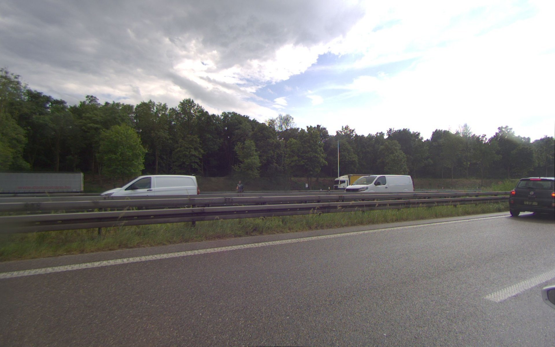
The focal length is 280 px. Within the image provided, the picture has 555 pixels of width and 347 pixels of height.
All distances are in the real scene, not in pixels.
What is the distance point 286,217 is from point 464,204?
9417 millimetres

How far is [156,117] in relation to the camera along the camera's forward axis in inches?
2920

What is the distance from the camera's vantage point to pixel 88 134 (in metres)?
53.7

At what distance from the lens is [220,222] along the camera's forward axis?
707cm

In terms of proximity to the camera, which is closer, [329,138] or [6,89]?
[6,89]

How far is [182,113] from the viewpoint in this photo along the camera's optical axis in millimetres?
73696

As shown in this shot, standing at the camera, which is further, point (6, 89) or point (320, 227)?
point (6, 89)

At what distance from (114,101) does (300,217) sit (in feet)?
215

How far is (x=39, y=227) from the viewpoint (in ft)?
17.5

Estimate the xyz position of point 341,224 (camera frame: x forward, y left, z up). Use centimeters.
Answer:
(869, -188, -142)

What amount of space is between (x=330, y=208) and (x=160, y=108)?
6420 centimetres

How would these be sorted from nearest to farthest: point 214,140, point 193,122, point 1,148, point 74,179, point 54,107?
1. point 1,148
2. point 74,179
3. point 54,107
4. point 193,122
5. point 214,140

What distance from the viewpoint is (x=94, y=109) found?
2127 inches

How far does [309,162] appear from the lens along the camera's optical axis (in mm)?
43964

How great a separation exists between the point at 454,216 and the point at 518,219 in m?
2.15

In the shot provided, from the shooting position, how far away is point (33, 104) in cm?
5623

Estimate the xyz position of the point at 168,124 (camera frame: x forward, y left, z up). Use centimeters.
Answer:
(7493, 2935, 1299)

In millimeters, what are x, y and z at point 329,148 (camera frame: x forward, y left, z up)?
(74870, -13165, 6936)

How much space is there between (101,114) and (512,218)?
61.5 m

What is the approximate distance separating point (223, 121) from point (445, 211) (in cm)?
6396

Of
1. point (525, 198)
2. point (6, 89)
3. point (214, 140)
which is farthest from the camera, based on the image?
point (214, 140)

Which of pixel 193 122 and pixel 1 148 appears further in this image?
pixel 193 122

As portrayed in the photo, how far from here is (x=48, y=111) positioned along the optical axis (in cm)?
5528
